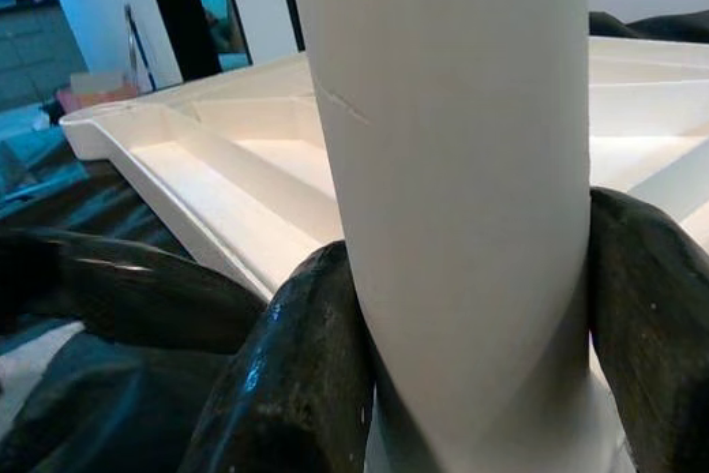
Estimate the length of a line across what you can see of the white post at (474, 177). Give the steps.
Actual span: about 3.4 cm
Edge pixels: (335, 185), (587, 171)
Span in pixels = sqrt((587 - 335)^2 + (185 - 171)^2) = 252 px
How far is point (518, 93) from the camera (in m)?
0.07
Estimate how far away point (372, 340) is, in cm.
7.7
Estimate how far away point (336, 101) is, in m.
0.07
